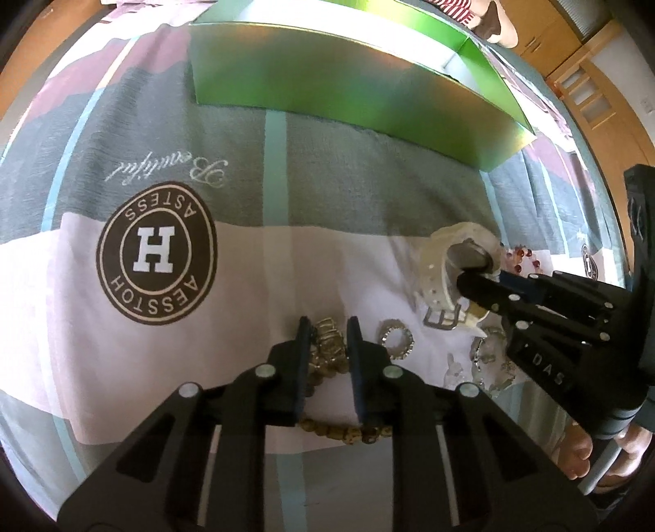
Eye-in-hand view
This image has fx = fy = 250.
(1) How far off is point <215, 357> from whoever took this picture? A rough figure will do.
Solution: Roughly 114 mm from the viewpoint.
(2) whats closer to the camera point <531, 342> or point <142, 108>
Solution: point <531, 342>
(3) camera to point <267, 327> distance pls
A rough figure will do.
Solution: Looks like 125 mm.
(4) Estimate the distance between the camera and point <115, 301>. A rough figure will do.
Solution: It's roughly 102 mm from the lens.
